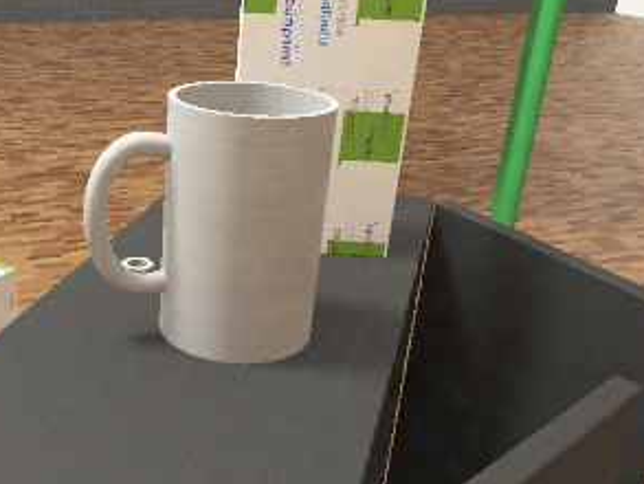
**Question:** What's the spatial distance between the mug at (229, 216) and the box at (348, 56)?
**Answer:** about 15.9 centimeters

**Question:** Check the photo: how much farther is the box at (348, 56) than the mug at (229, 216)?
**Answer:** about 12.3 centimeters

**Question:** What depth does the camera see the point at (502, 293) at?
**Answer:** about 60.3 centimeters

